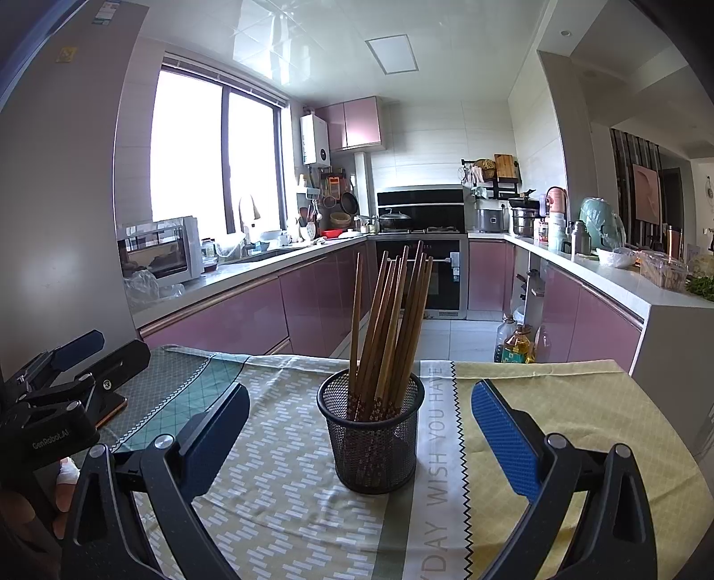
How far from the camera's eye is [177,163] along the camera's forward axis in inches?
47.59

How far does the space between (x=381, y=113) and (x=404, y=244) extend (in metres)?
1.495

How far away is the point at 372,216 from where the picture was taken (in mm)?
2860

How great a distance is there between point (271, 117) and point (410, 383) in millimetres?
2770

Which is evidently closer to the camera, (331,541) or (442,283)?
(331,541)

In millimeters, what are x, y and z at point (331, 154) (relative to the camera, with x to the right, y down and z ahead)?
(-290, -1661, 2602)

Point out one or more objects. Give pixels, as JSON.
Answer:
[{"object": "mesh holder", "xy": [373, 440]}]

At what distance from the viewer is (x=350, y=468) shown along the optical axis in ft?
0.696

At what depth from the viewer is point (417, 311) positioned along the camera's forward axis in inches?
9.80

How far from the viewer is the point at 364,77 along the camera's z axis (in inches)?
70.77

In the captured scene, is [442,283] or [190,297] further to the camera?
[442,283]

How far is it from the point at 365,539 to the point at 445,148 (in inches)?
121.24

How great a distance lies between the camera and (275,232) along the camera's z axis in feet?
6.591

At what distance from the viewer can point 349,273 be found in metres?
2.146

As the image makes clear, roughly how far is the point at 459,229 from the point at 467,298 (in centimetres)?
71.7

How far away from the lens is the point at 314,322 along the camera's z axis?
1596mm

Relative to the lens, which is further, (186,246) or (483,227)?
(483,227)

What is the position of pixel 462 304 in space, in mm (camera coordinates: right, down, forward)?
(945, -35, 2377)
